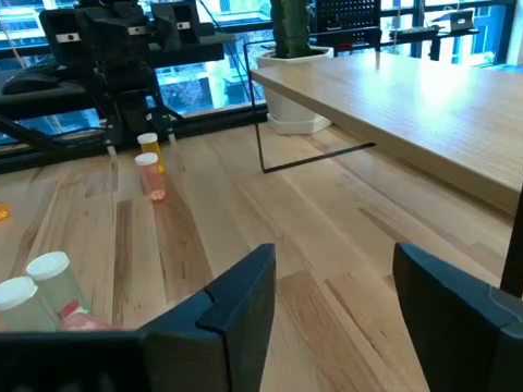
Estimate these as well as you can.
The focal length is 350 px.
- What tool-frame translation puts the tip on the white cap at (14, 290)?
A. left by 21.3 cm, up by 9.0 cm, forward by 10.7 cm
B. right by 21.3 cm, down by 9.0 cm, forward by 10.7 cm
C. right by 21.3 cm, up by 9.0 cm, forward by 10.7 cm
D. left by 21.3 cm, down by 9.0 cm, forward by 10.7 cm
- D
